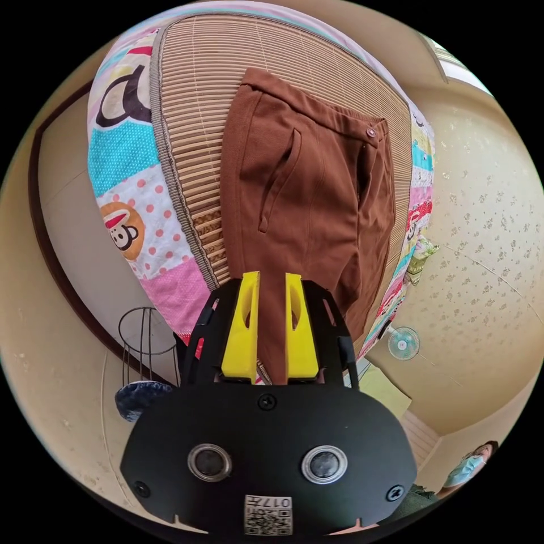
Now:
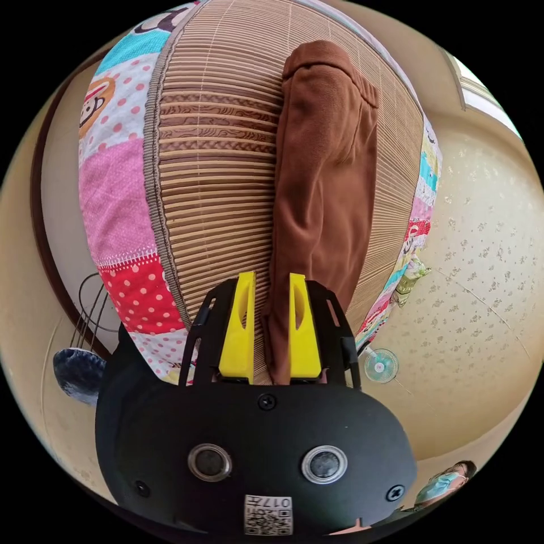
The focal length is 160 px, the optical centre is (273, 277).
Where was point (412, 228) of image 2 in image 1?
[413, 216]
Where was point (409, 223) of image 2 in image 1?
[409, 213]
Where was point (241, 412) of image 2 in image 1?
on the gripper
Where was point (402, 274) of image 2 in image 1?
[410, 256]
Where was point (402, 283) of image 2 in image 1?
[412, 264]
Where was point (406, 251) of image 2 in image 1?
[410, 238]
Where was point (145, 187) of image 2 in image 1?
[208, 287]
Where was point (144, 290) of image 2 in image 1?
hidden
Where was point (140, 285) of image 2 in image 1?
hidden
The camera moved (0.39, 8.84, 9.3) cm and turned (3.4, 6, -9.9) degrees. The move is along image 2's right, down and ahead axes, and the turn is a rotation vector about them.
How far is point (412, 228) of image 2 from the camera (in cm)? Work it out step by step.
In image 1: (413, 216)
Lens distortion: too large to triangulate
Estimated depth: about 59.9 cm
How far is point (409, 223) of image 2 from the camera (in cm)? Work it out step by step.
In image 1: (409, 213)
Lens distortion: too large to triangulate
Estimated depth: about 54.3 cm
